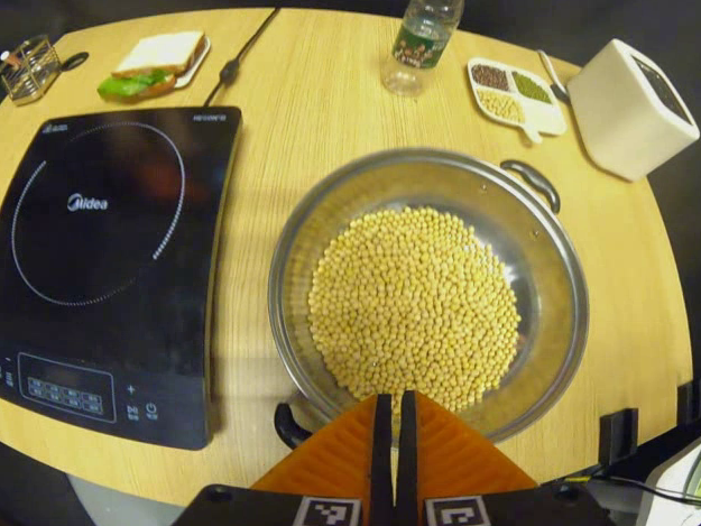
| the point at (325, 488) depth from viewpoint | 77 mm |
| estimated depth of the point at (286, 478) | 82 mm |
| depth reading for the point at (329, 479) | 82 mm |
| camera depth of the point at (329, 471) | 86 mm |
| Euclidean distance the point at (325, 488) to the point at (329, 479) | 4 mm |
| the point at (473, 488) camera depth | 73 mm |
